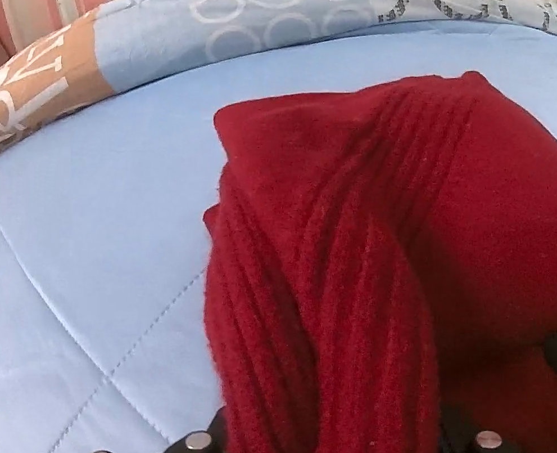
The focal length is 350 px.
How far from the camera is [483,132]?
14.0cm

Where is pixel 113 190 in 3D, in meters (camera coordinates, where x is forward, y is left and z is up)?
(0.317, 0.164, 0.041)

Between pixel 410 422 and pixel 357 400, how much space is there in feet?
0.044

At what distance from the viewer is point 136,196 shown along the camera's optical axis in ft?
0.973

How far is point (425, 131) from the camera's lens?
148mm

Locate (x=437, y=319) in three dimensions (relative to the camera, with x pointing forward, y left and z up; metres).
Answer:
(0.105, -0.053, -0.031)

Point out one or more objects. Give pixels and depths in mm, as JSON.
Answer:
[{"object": "light blue quilt", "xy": [57, 281], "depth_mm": 243}]

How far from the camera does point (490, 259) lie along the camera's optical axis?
0.360 ft

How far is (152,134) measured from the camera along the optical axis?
391 mm

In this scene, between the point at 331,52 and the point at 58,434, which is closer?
the point at 58,434

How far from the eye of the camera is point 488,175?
0.126 metres

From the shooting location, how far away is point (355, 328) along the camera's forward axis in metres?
0.082

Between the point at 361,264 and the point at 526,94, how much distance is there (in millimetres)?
422

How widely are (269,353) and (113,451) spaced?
5.02 inches

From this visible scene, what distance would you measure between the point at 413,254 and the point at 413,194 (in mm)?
26

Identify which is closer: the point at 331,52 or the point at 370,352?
the point at 370,352

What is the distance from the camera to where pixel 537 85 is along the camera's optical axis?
36.2 cm

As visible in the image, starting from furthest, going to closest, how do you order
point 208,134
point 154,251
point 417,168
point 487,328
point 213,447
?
1. point 208,134
2. point 154,251
3. point 417,168
4. point 487,328
5. point 213,447
